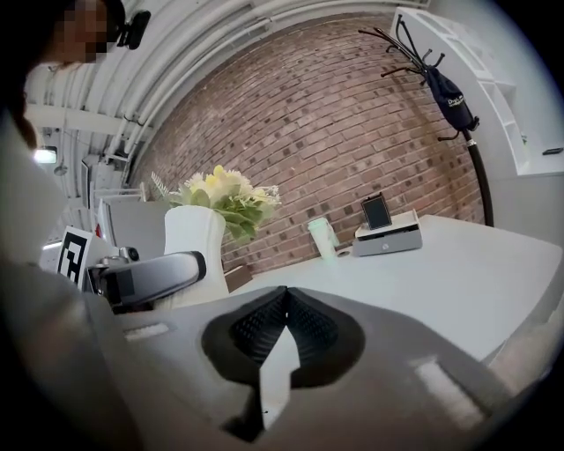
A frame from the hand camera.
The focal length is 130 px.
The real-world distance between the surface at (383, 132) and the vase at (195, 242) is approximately 87 cm.
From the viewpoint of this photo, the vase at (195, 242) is 11 cm away.
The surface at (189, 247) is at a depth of 11 cm.
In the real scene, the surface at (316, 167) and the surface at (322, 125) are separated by 24 cm, point to point.
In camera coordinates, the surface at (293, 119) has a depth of 64 cm.
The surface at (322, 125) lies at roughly 60 cm from the camera.
